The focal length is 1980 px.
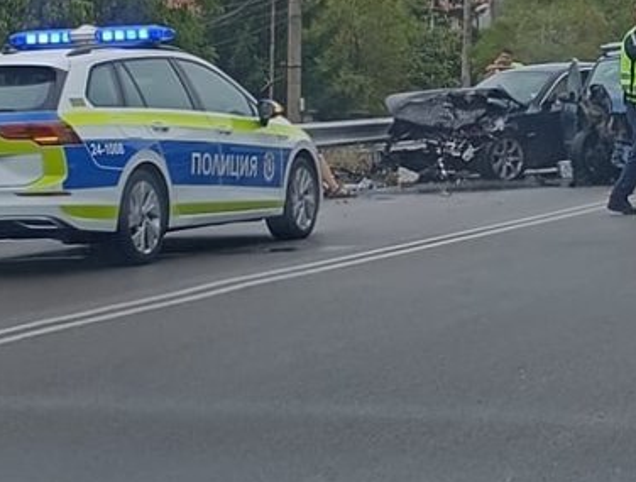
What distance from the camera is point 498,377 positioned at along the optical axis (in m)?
8.45

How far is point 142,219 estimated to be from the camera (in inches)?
532

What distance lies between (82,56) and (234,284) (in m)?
2.36

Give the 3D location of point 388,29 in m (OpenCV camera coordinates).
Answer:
(2.45, -7.38, 68.81)

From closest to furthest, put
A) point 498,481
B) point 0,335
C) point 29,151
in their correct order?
1. point 498,481
2. point 0,335
3. point 29,151

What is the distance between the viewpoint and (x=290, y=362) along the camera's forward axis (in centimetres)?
901

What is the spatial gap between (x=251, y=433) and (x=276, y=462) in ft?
1.76

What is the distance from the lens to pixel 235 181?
14660 millimetres

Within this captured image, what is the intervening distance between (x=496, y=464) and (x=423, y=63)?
6419 cm

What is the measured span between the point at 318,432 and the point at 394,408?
51 centimetres

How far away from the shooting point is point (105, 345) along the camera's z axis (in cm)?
967

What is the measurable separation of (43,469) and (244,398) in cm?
143

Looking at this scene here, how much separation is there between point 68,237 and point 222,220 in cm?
186

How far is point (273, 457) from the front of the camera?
694 centimetres

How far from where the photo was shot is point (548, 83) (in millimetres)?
23456

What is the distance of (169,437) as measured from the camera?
736 cm

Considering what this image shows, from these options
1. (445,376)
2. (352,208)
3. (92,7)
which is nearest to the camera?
(445,376)

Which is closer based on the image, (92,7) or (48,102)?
(48,102)

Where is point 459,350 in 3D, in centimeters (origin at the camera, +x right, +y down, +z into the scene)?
(66, 51, 922)

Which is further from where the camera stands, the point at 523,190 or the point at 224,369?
the point at 523,190

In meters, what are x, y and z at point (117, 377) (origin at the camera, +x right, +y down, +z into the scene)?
(-0.87, 0.59, 8.73)

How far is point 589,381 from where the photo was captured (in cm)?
833

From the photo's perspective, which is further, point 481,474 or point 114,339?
point 114,339
